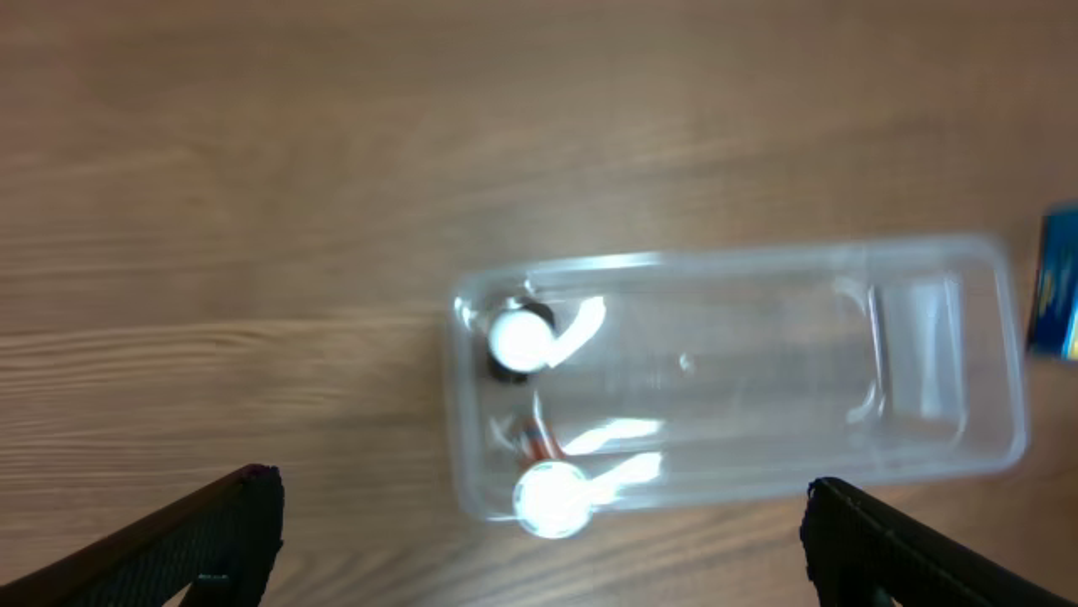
To pick up the white cap located at (551, 494), how wide is it across, in cm? Answer in JSON.
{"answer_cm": 3.4}

How far is the container located at (758, 370) to the white cap located at (551, 494), in cm? Answer in JSON.
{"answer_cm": 22.3}

So how far away from us is the white cap located at (551, 494) in this picture, in cm? Answer in JSON.
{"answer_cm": 24.0}

